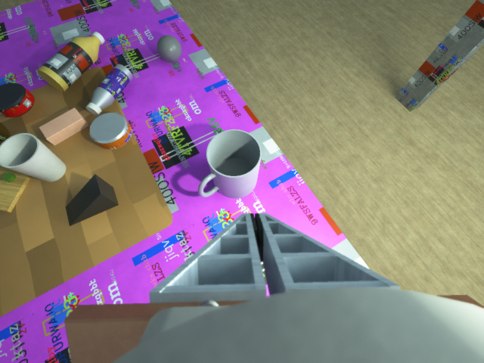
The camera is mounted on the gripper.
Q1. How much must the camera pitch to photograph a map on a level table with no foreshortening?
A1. 23 deg

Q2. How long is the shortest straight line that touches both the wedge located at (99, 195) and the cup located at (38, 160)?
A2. 7.1 centimeters

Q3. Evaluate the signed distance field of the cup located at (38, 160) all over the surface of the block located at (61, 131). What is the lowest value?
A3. 3.8 centimeters

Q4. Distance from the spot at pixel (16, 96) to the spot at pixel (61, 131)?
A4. 16.1 centimeters

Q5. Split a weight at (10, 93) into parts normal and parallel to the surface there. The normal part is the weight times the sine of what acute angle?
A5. 90 deg

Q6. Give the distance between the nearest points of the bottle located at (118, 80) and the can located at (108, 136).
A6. 2.0 centimeters

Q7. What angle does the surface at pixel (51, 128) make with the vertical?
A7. 90 deg

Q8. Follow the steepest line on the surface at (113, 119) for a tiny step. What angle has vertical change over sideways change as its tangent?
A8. 0 deg

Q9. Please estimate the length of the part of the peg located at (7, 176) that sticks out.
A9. 1.0 centimeters

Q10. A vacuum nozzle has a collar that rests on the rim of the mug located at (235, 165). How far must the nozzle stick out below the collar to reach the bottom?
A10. 10.5 centimeters

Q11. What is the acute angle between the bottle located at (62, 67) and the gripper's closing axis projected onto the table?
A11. 62 deg

